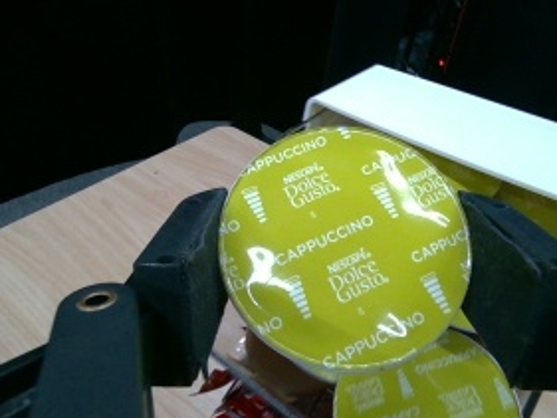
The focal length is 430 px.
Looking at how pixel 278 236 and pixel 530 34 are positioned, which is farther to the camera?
pixel 530 34

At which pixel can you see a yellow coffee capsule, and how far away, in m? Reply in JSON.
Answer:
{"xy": [343, 248], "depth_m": 0.078}

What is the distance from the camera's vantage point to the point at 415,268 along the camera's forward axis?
77 millimetres

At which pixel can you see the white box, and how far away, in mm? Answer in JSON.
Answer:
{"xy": [518, 149], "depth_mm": 173}

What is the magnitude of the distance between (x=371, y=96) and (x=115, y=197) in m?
0.397

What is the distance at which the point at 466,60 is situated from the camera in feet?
5.761

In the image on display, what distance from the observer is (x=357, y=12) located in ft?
4.387

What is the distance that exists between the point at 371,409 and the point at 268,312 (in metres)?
0.071

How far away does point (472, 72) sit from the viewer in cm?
174.7

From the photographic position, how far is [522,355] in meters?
0.069

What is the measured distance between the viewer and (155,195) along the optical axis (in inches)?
20.87

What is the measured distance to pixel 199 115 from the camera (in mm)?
1554

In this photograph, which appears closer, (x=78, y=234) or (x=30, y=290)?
(x=30, y=290)

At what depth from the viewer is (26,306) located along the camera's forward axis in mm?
403

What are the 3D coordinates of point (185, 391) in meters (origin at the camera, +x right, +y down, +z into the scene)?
(-0.073, 0.145, 0.347)

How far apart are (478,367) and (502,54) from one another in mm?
1817

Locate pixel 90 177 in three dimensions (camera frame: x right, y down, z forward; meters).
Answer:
(-0.621, -0.105, 1.464)

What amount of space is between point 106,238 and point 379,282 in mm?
443

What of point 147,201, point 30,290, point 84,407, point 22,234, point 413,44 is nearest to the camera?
point 84,407
